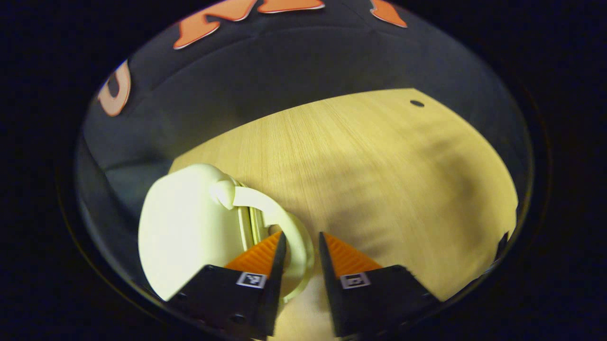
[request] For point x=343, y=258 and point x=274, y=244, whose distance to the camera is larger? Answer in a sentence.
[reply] Point x=274, y=244 is the farther one.
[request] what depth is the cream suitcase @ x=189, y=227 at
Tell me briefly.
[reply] Close to 118 mm.
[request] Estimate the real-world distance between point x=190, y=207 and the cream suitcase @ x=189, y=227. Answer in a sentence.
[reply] I get 26 mm.
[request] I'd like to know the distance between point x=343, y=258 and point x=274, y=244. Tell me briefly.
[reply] Best guess: 56 mm.
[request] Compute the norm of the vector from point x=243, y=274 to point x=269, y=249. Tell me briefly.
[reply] roughly 41 mm
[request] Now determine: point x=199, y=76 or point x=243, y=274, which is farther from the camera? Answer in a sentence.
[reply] Point x=199, y=76 is farther.
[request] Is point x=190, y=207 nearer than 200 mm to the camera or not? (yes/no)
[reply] Yes
